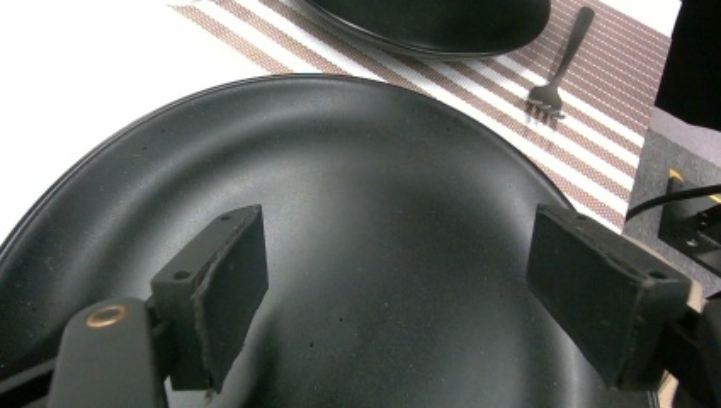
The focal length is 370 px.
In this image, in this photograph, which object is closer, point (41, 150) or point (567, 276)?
point (567, 276)

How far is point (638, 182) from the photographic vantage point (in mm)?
1267

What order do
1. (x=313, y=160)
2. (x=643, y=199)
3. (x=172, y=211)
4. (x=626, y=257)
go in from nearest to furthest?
(x=626, y=257) → (x=172, y=211) → (x=313, y=160) → (x=643, y=199)

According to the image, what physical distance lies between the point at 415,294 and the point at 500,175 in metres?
0.068

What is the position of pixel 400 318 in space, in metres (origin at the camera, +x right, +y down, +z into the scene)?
(0.015, 0.043, 0.140)

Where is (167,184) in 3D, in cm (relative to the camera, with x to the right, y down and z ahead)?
(-7.4, -0.8, 14.0)

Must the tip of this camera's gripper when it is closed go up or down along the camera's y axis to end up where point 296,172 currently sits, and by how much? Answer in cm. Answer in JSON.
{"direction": "up", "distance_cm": 2.1}

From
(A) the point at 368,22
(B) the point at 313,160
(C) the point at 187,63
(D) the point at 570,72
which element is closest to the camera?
(B) the point at 313,160

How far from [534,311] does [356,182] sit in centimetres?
9.1

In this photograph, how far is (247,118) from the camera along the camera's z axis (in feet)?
0.517

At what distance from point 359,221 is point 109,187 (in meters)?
0.093

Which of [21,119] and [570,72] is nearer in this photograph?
[21,119]

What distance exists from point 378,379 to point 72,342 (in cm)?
9.6

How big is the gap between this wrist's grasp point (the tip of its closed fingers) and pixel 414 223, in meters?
0.049

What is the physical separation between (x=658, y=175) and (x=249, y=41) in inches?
61.98

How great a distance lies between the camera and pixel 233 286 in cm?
8.0

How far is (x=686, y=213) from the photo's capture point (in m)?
1.227

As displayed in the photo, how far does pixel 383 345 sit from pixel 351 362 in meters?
0.013

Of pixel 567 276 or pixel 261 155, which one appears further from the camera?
pixel 261 155

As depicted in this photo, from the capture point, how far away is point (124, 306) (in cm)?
6.4

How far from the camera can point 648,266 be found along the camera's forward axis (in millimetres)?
68

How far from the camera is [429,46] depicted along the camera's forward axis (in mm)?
213

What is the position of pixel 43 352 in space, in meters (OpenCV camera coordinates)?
(-0.091, 0.042, 0.105)

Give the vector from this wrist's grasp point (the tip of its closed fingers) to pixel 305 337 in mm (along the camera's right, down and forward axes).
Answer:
(-29, 39, 15)

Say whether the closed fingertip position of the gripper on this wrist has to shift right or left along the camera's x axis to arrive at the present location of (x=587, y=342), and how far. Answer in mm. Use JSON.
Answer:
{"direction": "right", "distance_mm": 38}

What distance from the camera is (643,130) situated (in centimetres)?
25.9

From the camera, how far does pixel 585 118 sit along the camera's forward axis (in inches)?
9.93
